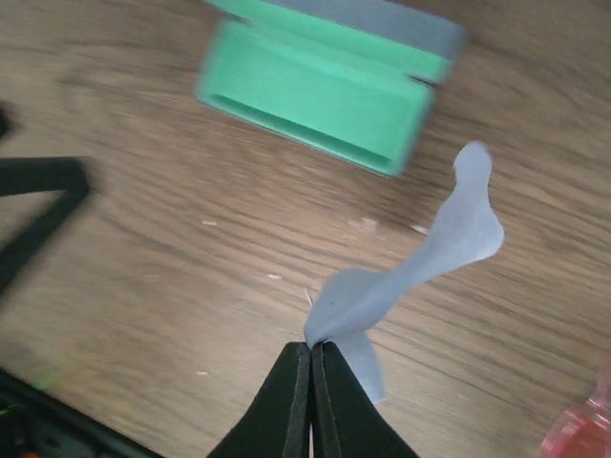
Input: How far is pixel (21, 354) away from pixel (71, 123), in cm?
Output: 22.8 cm
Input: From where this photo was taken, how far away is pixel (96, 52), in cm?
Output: 31.3 cm
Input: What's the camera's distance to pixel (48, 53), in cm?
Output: 32.3 cm
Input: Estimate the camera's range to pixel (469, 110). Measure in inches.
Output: 10.0 in
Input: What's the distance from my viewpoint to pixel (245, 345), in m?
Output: 0.305 m
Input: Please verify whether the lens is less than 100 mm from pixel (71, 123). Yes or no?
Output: no
